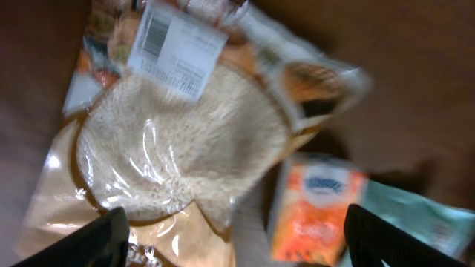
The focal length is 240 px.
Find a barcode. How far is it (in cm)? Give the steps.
Location: (159, 27)
Opposite edges: (148, 59), (160, 20)
Size in the image = √((160 − 148)² + (59 − 20)²) = 41 px
Actual size ≈ 2.2 cm
Distance from the camera = focal length × actual size / size in the image = 240 × 2.2 / 41 = 12.9 cm
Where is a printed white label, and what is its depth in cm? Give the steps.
Location: (179, 44)
Opposite edges: (137, 34), (213, 67)
Size in the image = √((213 − 137)² + (67 − 34)²) = 83 px
Actual size ≈ 4.7 cm
Distance from the camera = focal length × actual size / size in the image = 240 × 4.7 / 83 = 13.6 cm
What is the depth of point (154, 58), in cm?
13.9
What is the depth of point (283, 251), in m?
0.160
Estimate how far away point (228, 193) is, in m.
0.144
